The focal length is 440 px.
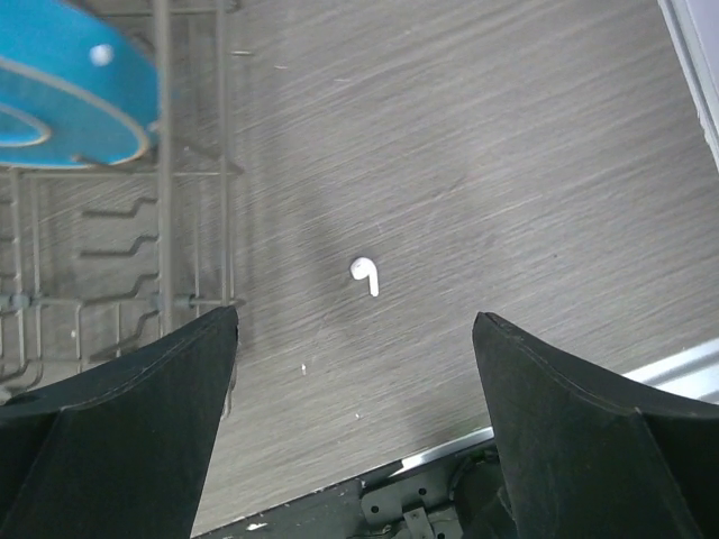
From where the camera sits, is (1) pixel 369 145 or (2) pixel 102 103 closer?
(2) pixel 102 103

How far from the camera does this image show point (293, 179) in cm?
33.0

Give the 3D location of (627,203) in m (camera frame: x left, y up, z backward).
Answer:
(-0.201, 0.049, -0.329)

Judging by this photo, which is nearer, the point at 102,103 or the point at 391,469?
the point at 102,103

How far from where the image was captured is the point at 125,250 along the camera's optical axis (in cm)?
33.6

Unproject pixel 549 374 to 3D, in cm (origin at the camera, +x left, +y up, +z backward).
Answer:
(-3.9, -2.2, -9.0)

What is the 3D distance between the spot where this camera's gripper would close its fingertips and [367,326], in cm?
19.1

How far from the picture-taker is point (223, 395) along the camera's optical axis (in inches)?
5.42

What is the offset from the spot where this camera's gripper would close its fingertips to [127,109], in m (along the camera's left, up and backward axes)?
(0.102, 0.090, -0.046)

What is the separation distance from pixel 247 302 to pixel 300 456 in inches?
5.11

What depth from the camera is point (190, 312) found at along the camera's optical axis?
1.103ft

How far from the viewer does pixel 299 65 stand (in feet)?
1.056

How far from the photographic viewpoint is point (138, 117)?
20.5 cm

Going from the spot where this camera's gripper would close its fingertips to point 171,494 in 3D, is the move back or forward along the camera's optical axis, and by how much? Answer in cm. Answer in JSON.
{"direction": "back", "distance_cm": 4.8}

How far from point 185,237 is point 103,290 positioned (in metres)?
0.078

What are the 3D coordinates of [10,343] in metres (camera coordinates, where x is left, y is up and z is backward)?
(0.278, -0.059, -0.345)

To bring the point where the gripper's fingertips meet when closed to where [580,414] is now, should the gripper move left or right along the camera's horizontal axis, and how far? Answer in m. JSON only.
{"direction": "right", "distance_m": 0.042}

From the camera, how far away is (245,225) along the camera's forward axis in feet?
1.094

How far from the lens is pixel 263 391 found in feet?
1.131

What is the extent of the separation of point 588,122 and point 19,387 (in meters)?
0.486

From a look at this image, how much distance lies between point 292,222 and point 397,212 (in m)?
0.079

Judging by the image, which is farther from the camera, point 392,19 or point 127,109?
point 392,19

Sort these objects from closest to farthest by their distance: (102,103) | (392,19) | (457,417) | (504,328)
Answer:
(504,328)
(102,103)
(392,19)
(457,417)

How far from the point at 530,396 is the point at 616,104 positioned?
1.012ft

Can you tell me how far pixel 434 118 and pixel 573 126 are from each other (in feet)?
0.341

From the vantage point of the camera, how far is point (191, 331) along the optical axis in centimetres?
12.0

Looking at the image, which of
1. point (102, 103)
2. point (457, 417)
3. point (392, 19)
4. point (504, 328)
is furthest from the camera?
point (457, 417)
